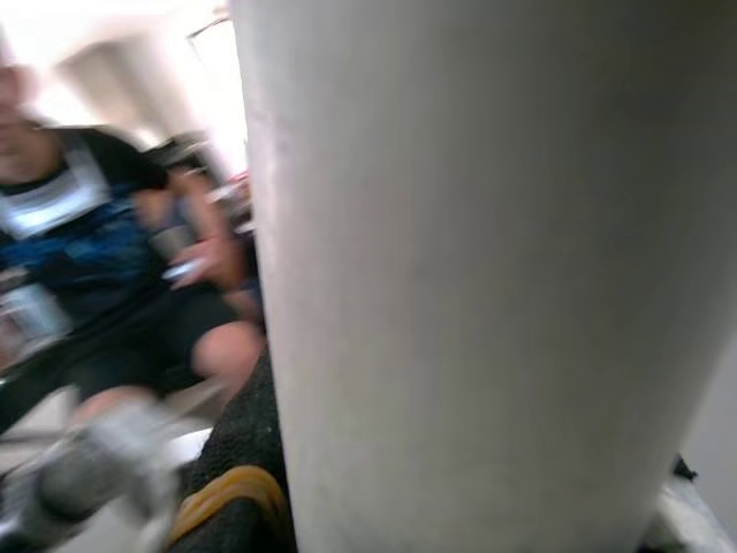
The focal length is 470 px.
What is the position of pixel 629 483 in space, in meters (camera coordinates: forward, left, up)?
(0.061, -0.034, -0.028)

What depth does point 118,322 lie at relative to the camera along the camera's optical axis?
39.95 inches

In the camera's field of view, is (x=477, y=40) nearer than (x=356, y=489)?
Yes

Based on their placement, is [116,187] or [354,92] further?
[116,187]

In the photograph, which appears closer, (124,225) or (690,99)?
(690,99)

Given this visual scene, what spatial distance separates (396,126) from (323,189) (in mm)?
11

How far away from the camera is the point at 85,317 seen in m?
1.006

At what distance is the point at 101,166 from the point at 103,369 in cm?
43.6

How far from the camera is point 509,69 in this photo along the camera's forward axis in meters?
0.042

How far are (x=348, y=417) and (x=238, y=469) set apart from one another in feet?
0.063

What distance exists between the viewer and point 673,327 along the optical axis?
0.049m

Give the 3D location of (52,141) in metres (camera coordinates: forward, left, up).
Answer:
(0.956, 0.659, 0.269)

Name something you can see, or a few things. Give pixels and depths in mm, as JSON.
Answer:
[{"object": "seated person", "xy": [104, 264], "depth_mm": 1010}]

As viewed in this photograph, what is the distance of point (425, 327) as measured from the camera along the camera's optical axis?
5.0 cm

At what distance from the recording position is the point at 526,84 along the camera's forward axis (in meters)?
0.042

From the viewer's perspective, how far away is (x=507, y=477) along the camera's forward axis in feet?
0.183

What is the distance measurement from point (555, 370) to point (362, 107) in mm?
33

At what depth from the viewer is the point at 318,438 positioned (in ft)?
0.207
